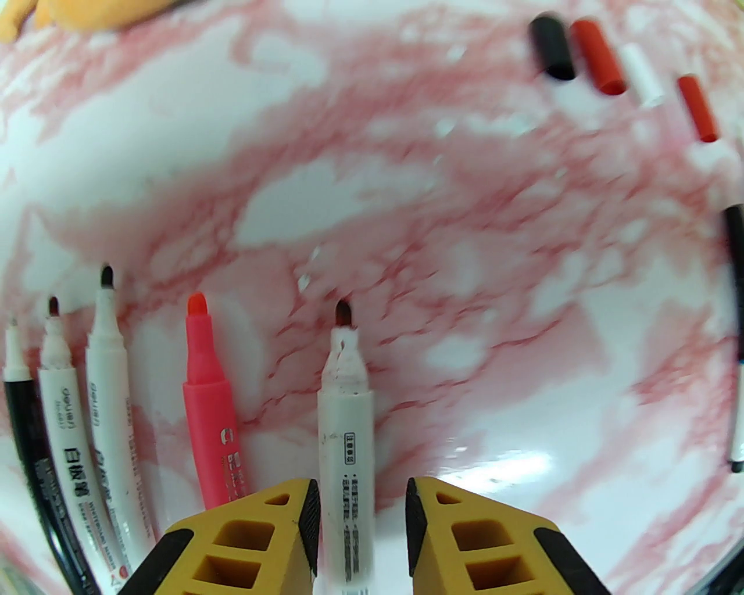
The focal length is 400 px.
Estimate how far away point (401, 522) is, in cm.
11.4
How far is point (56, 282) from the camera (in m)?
0.113
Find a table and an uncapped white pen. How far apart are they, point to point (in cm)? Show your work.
Table: at (522, 347), depth ≈ 12.0 cm
Uncapped white pen: at (344, 418), depth ≈ 10.5 cm
Offset in the image plane ≈ 5.9 cm
Depth offset = 12.0 - 10.5 = 1.5 cm
Distance = √(offset in the image plane² + depth offset²) = √(5.9² + 1.5²) = 6.1 cm
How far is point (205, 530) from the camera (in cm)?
6.4
